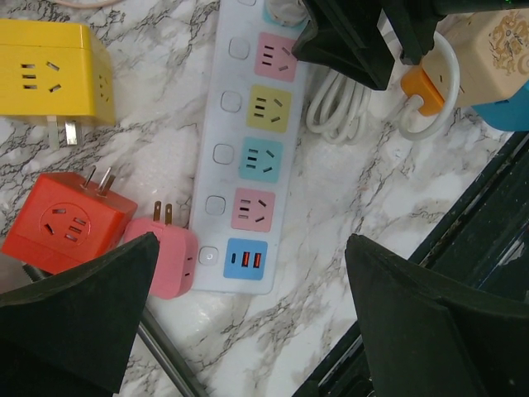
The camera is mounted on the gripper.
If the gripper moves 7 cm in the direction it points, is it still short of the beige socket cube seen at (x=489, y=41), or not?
Yes.

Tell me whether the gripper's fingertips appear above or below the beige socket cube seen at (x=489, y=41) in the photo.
Below.

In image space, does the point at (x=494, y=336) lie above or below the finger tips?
Below.

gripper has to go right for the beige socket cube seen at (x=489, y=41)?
Yes.

